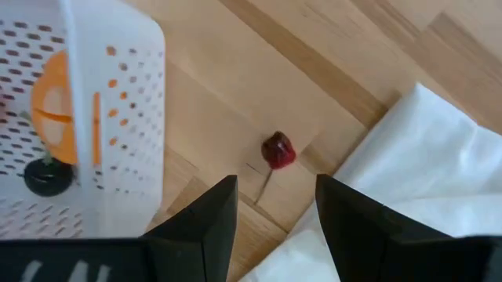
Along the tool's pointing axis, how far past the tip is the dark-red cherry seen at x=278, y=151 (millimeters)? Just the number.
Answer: 38
